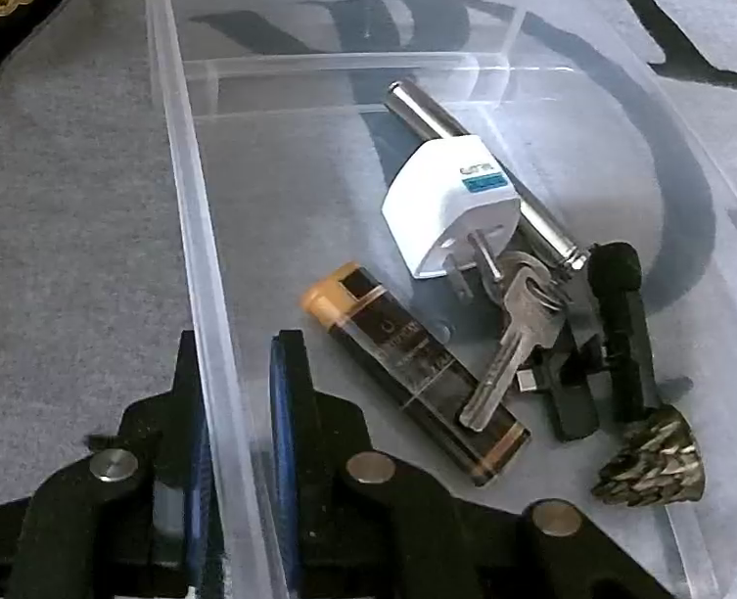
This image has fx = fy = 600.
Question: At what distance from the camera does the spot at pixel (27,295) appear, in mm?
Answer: Looks like 172 mm.

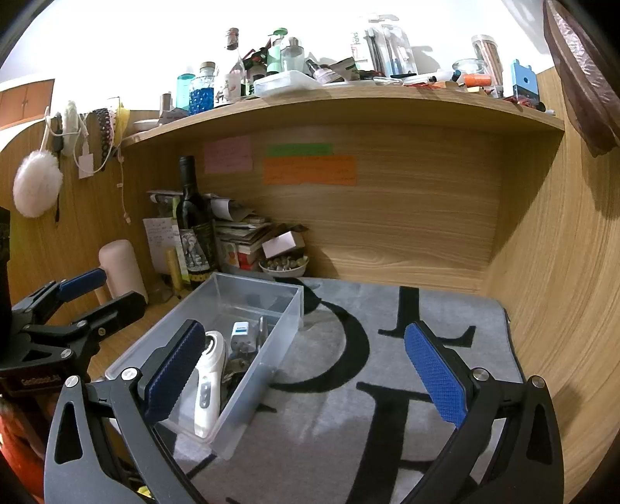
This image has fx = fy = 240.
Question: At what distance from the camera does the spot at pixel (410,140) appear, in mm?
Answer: Looks like 393 mm.

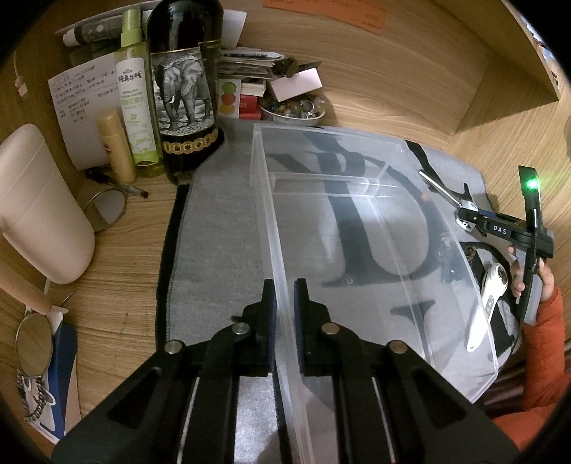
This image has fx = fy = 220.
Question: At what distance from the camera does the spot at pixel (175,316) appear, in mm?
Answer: Looks like 148 mm.

